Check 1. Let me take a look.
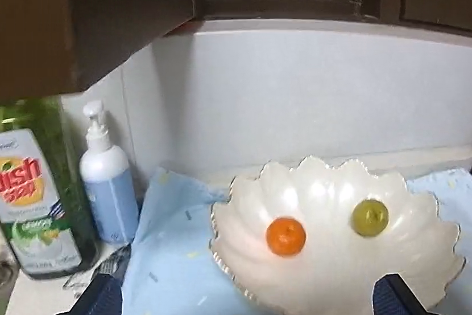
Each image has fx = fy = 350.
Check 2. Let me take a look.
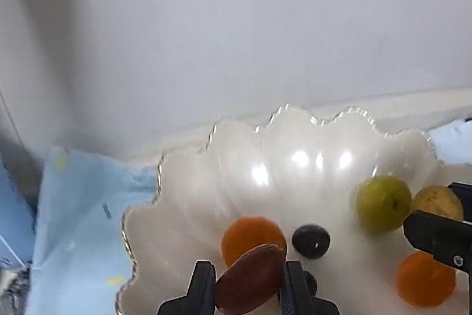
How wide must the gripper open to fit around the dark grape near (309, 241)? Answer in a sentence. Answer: Width-wise, the dark grape near (309, 241) comes in at 1.2 inches.
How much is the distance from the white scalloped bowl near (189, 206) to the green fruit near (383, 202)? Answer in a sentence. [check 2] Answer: The segment joining the white scalloped bowl near (189, 206) and the green fruit near (383, 202) has a length of 6.0 inches.
